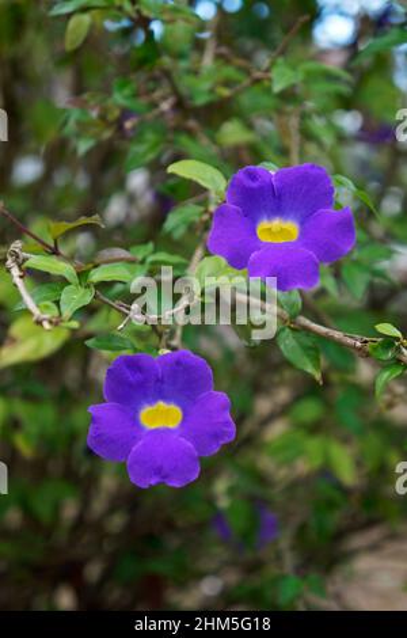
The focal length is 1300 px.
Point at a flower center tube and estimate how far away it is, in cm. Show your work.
Location: (160, 416)
Endpoints: (140, 417), (181, 414)
Span in the image = sqrt((181 - 140)^2 + (417 - 414)^2) = 41 px
Real span ≈ 1.2 cm
Distance = focal length * real span / span in the image = 1300 * 1.2 / 41 = 38.0 cm
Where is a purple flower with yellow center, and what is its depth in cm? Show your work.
Location: (160, 417)
Endpoints: (88, 433), (229, 402)
Span in the image = sqrt((229 - 88)^2 + (433 - 402)^2) = 144 px
Real span ≈ 4.3 cm
Distance = focal length * real span / span in the image = 1300 * 4.3 / 144 = 38.8 cm
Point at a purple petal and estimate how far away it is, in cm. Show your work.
Location: (163, 460)
Endpoints: (128, 462), (197, 459)
Span in the image = sqrt((197 - 128)^2 + (462 - 459)^2) = 69 px
Real span ≈ 2.0 cm
Distance = focal length * real span / span in the image = 1300 * 2.0 / 69 = 37.7 cm
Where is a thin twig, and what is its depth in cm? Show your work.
Location: (21, 285)
Endpoints: (10, 247), (45, 329)
Span in the image = sqrt((45 - 10)^2 + (329 - 247)^2) = 89 px
Real span ≈ 2.6 cm
Distance = focal length * real span / span in the image = 1300 * 2.6 / 89 = 38.0 cm
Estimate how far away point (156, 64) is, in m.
0.517
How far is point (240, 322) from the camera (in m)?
0.435
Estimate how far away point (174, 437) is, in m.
0.382
